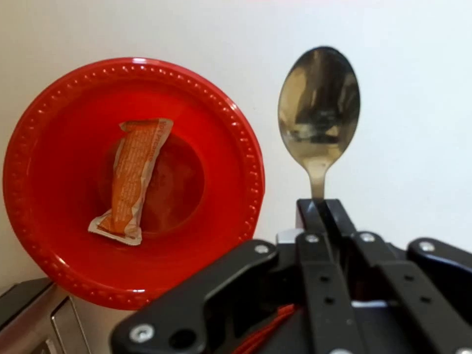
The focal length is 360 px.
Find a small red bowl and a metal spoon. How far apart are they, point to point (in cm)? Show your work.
Small red bowl: pixel (57, 162), depth ≈ 21.9 cm
Metal spoon: pixel (318, 103), depth ≈ 16.8 cm
Offset in the image plane ≈ 15.2 cm
Depth offset = 21.9 − 16.8 = 5.1 cm
Total distance = √(offset in the image plane² + depth offset²) = √(15.2² + 5.1²) = 16.0 cm
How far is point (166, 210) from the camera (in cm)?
26.1
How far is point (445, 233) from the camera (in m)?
0.29
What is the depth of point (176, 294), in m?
0.10
